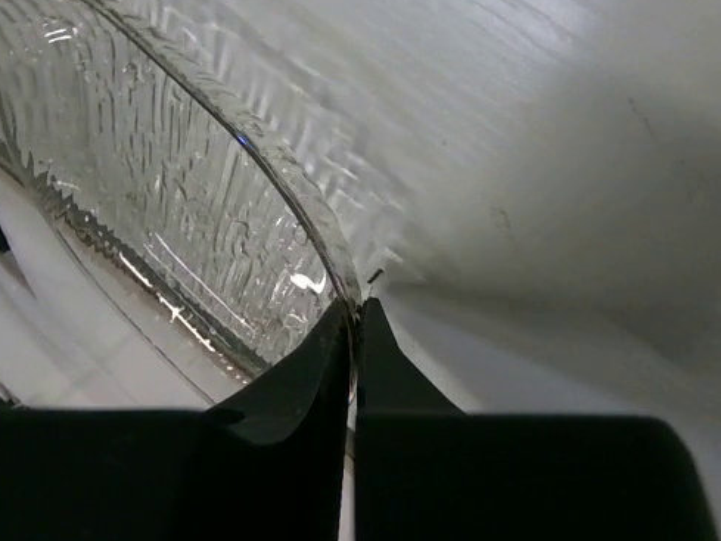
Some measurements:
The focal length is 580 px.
Which is farther away in this picture, the surface at 637,342 or the surface at 36,68?
A. the surface at 637,342 B. the surface at 36,68
B.
Answer this for the image: the surface at 720,64 closer to the camera than the surface at 34,121?
A. Yes B. No
A.
What's the straight distance from the surface at 34,121 over to the surface at 124,210?
A. 96 mm B. 50 mm
B.
What's the camera's distance to the surface at 264,15?
A. 121 mm B. 64 mm
A.
